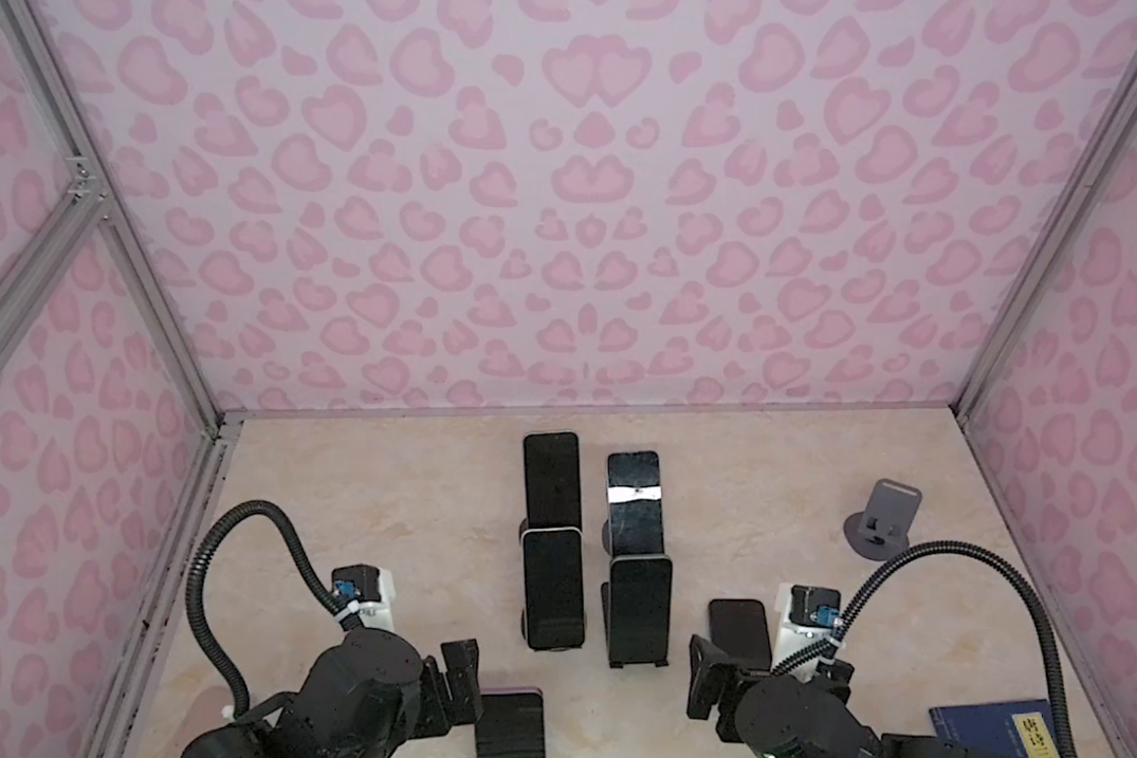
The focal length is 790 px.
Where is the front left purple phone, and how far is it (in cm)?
(508, 733), 80.4 cm
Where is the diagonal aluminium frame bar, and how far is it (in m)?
(76, 208), 0.892 m
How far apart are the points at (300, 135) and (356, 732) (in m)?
0.720
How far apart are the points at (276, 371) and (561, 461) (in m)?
0.491
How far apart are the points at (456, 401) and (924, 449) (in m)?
0.721
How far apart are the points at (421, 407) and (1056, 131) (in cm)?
91.1
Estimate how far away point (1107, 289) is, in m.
0.964
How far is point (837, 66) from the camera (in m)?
0.885
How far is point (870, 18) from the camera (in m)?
0.847
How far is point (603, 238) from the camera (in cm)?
104.1
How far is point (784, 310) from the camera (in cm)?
113.2
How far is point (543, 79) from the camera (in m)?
0.893
